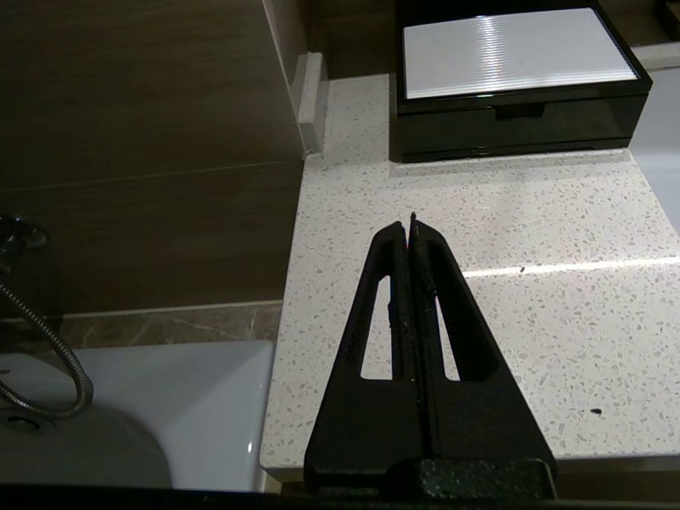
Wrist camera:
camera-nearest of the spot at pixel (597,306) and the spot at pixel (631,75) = The spot at pixel (597,306).
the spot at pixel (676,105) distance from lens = 51.4 cm.
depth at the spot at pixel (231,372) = 61.0 cm.
